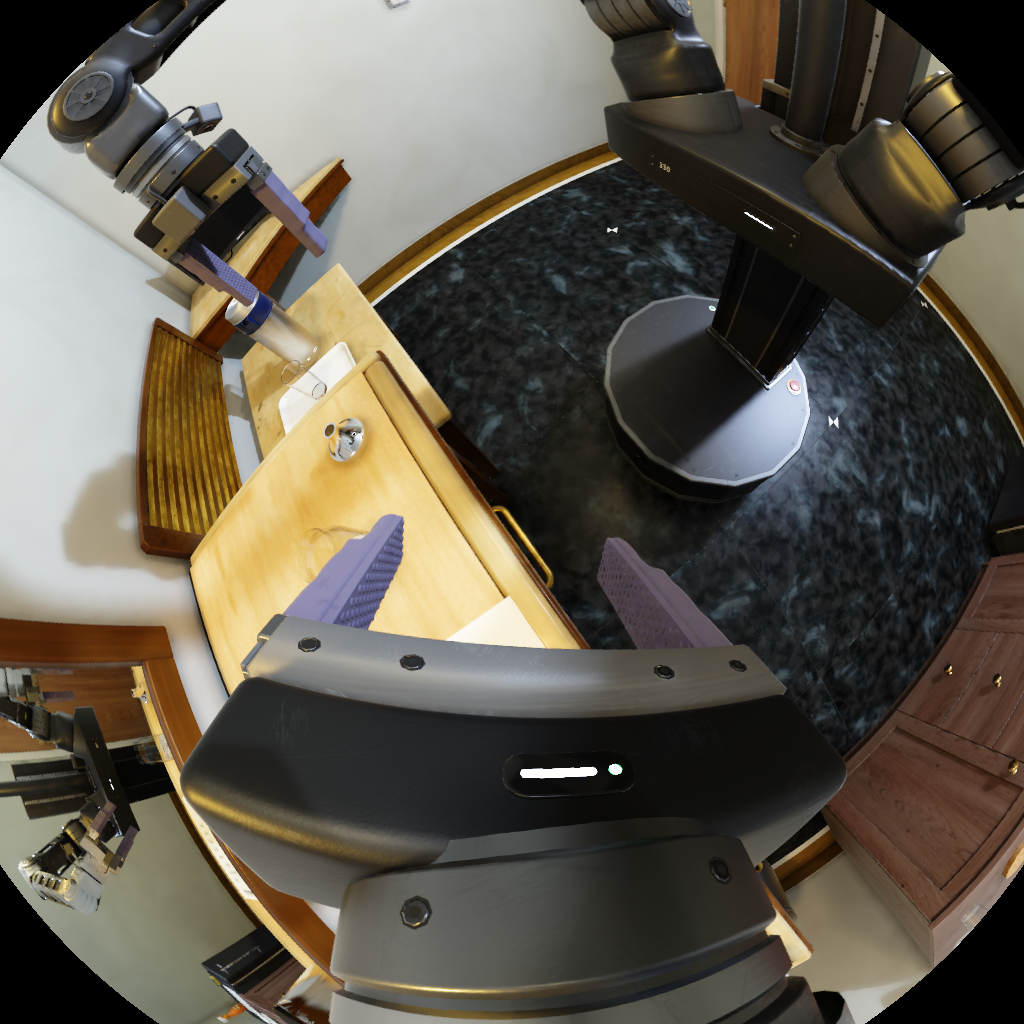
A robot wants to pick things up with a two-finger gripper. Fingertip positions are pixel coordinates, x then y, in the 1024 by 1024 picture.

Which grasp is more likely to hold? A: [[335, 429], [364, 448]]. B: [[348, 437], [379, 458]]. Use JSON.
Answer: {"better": "A", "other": "finger_hits_object"}

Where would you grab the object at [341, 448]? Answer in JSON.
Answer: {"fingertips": [[339, 412], [348, 468]]}

